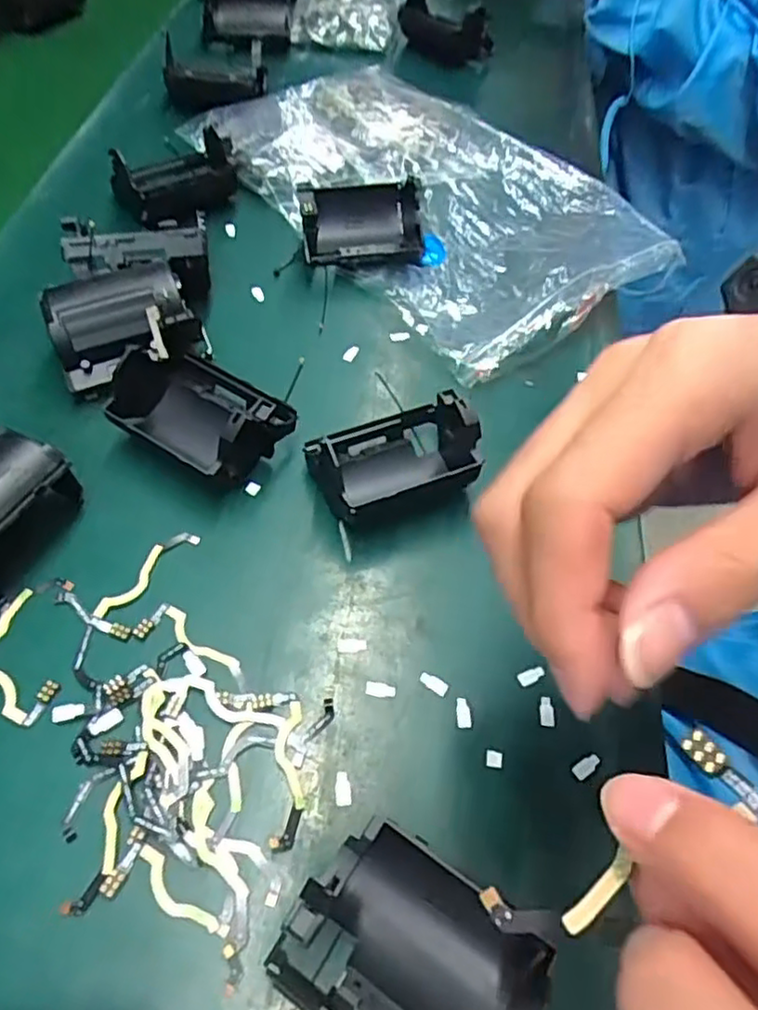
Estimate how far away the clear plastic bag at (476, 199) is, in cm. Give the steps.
Endpoints: (178, 129), (680, 256)
True size ≈ 33.0 cm
Size in pixels = √((680 - 178)² + (256 - 129)²) = 518 px
Focal length ≈ 680 px
Distance from the camera = focal length × true size / size in pixels = 680 × 33.0 / 518 = 43.3 cm
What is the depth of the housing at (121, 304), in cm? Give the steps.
Endpoints: (77, 218), (77, 397)
True size ≈ 8.9 cm
Size in pixels = 397 - 218 = 179 px
Distance from the camera = focal length × true size / size in pixels = 680 × 8.9 / 179 = 33.8 cm
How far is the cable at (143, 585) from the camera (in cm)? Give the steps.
Endpoints: (187, 532), (99, 629)
True size ≈ 5.4 cm
Size in pixels = √((187 - 99)² + (629 - 532)²) = 131 px
Distance from the camera = focal length × true size / size in pixels = 680 × 5.4 / 131 = 28.0 cm
